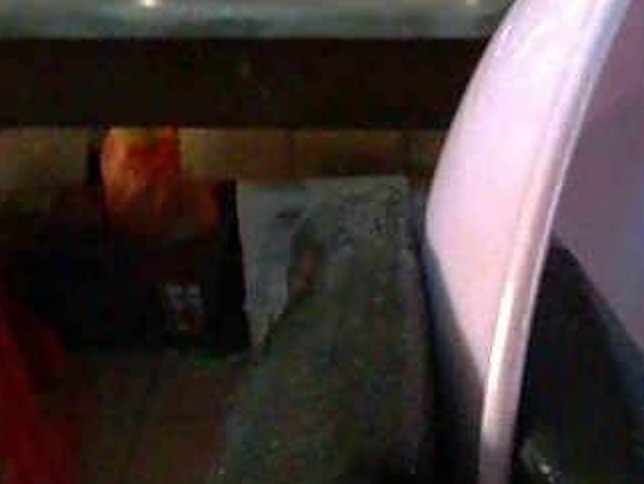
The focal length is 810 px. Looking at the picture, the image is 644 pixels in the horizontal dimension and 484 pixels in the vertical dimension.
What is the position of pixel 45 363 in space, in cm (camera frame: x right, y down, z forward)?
(-35.3, 15.2, 105.6)

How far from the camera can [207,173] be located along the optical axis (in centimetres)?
110.2

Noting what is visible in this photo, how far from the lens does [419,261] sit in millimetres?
78

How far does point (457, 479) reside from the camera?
6.6 centimetres

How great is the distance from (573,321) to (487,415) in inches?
0.46

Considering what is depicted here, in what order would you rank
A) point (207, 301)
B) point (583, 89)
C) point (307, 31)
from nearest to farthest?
point (583, 89) < point (307, 31) < point (207, 301)

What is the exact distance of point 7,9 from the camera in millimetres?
475

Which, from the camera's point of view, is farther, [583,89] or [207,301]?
[207,301]

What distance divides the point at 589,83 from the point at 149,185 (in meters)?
1.106

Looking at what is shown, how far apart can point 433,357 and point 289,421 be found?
1.6 cm

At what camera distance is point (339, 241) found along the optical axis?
3.11 inches

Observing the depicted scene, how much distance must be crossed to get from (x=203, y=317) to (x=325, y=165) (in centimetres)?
33.7

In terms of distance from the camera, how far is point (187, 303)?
123.4 cm

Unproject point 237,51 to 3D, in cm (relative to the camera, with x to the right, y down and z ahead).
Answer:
(-5.2, -11.7, 49.0)

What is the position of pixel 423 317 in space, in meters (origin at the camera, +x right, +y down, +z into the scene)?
(0.009, 0.006, 0.070)

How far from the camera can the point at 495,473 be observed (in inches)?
2.46

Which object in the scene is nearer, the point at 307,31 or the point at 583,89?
the point at 583,89

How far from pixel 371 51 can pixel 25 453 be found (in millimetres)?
661

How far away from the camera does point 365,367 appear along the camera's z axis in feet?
0.208

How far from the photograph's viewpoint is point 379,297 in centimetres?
7.0

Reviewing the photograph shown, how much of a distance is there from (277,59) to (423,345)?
446 mm

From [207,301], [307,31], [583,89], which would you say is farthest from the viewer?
[207,301]
